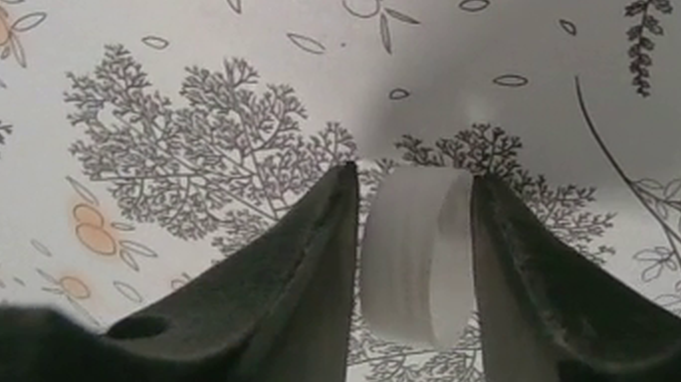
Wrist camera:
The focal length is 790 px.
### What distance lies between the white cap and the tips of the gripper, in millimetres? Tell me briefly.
Around 16 mm to the white cap.

